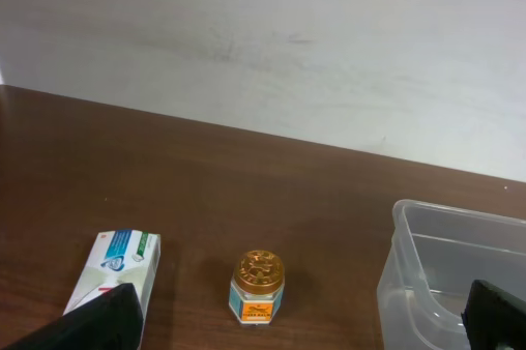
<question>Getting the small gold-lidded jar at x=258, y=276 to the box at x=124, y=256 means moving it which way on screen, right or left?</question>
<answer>left</answer>
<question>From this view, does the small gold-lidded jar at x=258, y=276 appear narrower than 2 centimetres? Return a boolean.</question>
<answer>False</answer>
